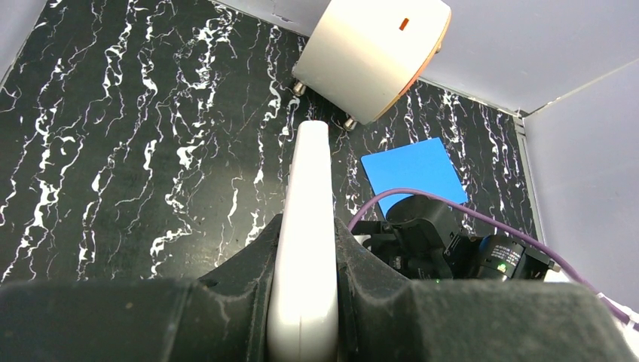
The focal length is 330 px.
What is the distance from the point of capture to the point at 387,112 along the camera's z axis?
745 millimetres

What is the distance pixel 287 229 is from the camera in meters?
0.10

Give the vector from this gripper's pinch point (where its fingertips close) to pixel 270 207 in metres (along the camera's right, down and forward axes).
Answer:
(-0.071, 0.021, 0.408)

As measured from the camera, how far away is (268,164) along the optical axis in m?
0.58

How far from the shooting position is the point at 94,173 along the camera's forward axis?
46.7 cm

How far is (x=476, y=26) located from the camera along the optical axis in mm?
712

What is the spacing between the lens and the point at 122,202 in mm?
470

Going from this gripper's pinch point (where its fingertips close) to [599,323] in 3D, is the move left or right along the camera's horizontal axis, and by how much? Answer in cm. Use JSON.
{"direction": "right", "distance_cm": 3.1}

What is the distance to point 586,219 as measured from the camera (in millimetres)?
785

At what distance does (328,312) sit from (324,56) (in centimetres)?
49.8

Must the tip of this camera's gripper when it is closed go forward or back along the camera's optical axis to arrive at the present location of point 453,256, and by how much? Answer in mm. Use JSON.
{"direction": "forward", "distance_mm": 219}

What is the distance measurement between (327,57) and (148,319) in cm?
53.0

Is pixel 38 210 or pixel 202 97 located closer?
pixel 38 210

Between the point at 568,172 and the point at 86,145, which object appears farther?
the point at 568,172

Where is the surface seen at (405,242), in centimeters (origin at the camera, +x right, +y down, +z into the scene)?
(10.8, 6.9, 38.5)

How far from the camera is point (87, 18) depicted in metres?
0.54

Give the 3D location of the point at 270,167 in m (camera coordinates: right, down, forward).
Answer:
(-0.076, -0.031, 0.583)

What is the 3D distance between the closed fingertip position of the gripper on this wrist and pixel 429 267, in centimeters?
28.9

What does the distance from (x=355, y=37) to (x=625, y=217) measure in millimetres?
735

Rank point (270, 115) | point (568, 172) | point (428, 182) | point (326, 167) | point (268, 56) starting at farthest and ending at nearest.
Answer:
point (568, 172) → point (428, 182) → point (268, 56) → point (270, 115) → point (326, 167)

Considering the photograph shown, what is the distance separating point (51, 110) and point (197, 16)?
31.1 centimetres

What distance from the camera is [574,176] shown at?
0.83 m

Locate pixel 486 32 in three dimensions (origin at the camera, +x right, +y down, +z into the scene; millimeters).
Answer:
(389, -342, 725)

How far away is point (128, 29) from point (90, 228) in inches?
13.83

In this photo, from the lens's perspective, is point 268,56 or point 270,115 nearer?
point 270,115

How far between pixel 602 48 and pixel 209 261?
96.6 cm

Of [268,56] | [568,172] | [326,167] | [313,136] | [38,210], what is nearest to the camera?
[326,167]
